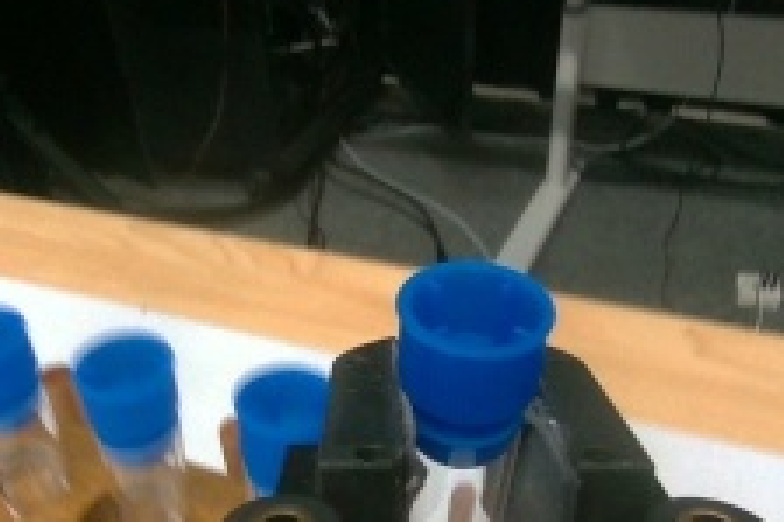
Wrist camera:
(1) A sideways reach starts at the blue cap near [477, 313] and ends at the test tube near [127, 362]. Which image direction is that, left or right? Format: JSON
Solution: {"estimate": "left"}
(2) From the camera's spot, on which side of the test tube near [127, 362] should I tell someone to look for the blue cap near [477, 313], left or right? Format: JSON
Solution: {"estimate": "right"}
